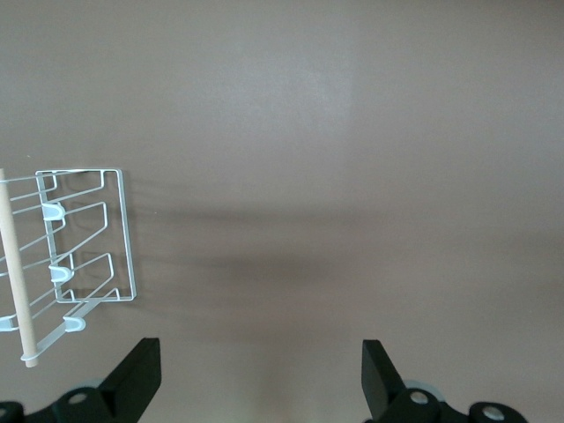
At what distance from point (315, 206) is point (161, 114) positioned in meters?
0.28

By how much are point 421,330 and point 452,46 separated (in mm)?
482

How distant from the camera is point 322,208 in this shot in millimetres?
568

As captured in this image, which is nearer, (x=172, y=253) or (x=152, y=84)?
(x=152, y=84)

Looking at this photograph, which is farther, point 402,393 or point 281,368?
point 281,368

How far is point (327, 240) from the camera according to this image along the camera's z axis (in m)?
0.58

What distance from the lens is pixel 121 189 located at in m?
0.55

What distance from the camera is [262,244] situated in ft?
1.90

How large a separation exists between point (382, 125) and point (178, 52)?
33.1cm

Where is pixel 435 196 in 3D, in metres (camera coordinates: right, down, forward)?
(0.252, -0.032, 0.568)

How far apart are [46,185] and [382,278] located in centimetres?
58.1

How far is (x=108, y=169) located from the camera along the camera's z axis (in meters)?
0.54

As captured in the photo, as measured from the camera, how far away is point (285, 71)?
1.703 feet

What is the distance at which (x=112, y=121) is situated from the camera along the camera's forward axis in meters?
0.53

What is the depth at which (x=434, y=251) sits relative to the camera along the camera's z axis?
589 millimetres

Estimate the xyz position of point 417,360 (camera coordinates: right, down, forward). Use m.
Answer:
(0.248, 0.273, 0.636)

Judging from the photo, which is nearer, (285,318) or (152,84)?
(152,84)

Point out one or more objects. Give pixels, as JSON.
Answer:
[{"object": "rack", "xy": [84, 248]}]
